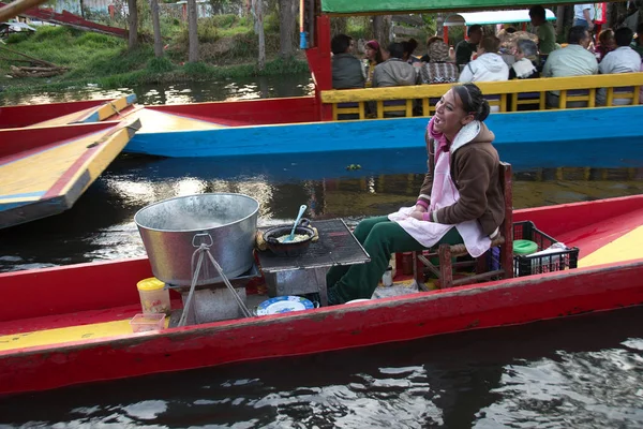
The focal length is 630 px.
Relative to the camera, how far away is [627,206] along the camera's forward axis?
544cm

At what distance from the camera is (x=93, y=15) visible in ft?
118

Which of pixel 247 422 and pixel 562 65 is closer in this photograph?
pixel 247 422

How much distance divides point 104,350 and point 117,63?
23.5m

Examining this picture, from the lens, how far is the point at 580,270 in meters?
4.30

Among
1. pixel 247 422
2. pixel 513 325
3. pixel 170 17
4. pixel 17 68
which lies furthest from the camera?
pixel 170 17

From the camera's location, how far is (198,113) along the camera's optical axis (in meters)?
11.3

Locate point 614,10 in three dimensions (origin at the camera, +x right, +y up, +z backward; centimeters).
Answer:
(653, 455, -1412)

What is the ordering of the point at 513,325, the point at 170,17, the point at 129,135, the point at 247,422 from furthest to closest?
the point at 170,17 → the point at 129,135 → the point at 513,325 → the point at 247,422

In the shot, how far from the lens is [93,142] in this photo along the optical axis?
7.95 meters

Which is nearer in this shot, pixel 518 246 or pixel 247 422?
pixel 247 422

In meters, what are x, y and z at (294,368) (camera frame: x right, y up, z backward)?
(-0.18, -1.00, -4.13)

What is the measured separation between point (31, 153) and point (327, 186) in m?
3.91

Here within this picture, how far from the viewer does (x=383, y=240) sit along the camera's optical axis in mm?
4277

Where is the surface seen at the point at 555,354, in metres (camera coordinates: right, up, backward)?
(1.56, -0.93, -4.23)

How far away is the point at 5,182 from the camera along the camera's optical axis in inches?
274

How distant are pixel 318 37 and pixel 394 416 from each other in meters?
6.43

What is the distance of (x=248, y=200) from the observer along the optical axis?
4438mm

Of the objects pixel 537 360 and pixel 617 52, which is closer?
pixel 537 360

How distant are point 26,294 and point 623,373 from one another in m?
4.09

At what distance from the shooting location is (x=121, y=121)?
29.6ft

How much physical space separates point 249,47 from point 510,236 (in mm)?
22861

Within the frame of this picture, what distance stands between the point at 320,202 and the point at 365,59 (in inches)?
176
